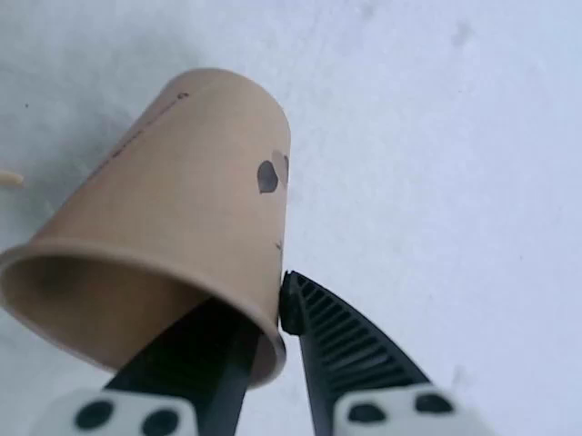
(1) Check whether the distance from the camera to the surface at 143,32 is below 10 cm. Answer yes or no.
Solution: No
(2) I'd like the distance from the camera to the surface at 9,58. (Unit: centimetres) Digits only.
Solution: 15.7
(3) please estimate depth for the surface at 326,362
(Unit: centimetres) Digits only.
Solution: 9.0
(4) How far does the surface at 527,92 lie from the point of view of this shot (centimetres)? Digits only.
Solution: 27.6
(5) Estimate depth: the surface at 470,193. (Unit: centimetres) Digits only.
Solution: 25.9
